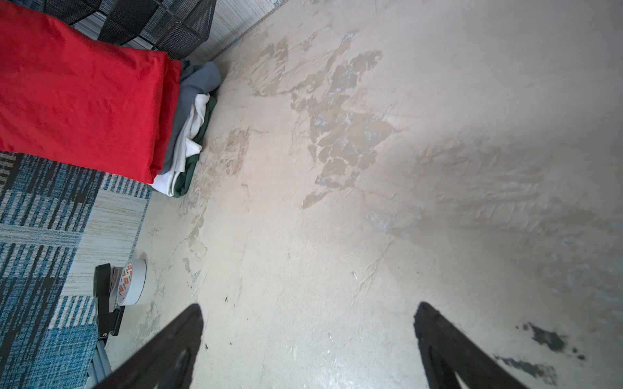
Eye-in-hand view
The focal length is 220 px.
**how far behind pixel (478, 33), depth-wise, is pixel (95, 158), in cm? Use a full sentence.**
Pixel (95, 158) sits deeper in the scene than pixel (478, 33), by 20.1 cm.

**Pick the farther one: pixel (291, 198) or pixel (200, 272). Use a full sentence.**
Between pixel (291, 198) and pixel (200, 272), the object deeper in the scene is pixel (200, 272).

**does pixel (514, 48) sit closer to the lens than pixel (112, 203) does**
Yes.

**How far is pixel (473, 20) from where the picture was taken, in cm? Use a full sentence.**
The estimated depth of pixel (473, 20) from the camera is 17.7 cm.

**How far is pixel (112, 203) away from pixel (291, 198), in cm? Use a full sentence.**
The estimated distance from pixel (291, 198) to pixel (112, 203) is 62.4 cm.

**How far do you reckon pixel (478, 33) is from pixel (95, 158), in cm? Use a full sentence.**
Pixel (478, 33) and pixel (95, 158) are 54.0 cm apart.

**Estimate the distance that separates pixel (200, 272) and pixel (473, 20). Use cm. Use a full sentence.**
The vector from pixel (200, 272) to pixel (473, 20) has a length of 42.4 cm.

